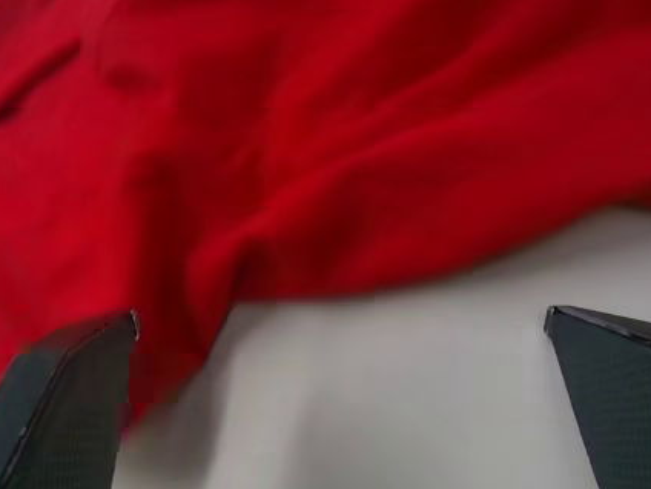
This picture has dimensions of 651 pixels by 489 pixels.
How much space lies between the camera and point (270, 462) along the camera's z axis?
0.407 ft

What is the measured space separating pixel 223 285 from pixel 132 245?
2.0cm

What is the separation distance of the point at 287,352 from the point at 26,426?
0.078 metres

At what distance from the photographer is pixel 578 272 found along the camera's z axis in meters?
0.108

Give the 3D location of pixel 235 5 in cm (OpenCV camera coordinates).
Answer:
(-2.1, -5.5, 14.1)

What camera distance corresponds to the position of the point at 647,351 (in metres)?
0.077

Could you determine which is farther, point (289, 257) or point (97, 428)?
point (289, 257)

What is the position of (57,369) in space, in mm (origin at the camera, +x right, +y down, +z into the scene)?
(-31, 14, 67)

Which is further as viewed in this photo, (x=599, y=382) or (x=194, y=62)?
(x=194, y=62)

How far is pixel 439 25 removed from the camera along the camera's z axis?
0.116 meters

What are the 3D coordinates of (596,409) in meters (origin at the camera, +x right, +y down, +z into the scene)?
(0.039, 0.024, 0.088)

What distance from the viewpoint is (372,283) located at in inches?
4.43

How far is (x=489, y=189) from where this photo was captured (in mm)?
103

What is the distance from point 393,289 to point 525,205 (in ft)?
0.103

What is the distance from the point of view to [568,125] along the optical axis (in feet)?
0.329

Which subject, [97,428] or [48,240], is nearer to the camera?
[97,428]

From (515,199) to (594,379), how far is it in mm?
30

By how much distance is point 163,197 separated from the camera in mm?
126

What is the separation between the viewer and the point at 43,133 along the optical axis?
169 millimetres

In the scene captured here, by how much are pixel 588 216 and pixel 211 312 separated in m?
0.071
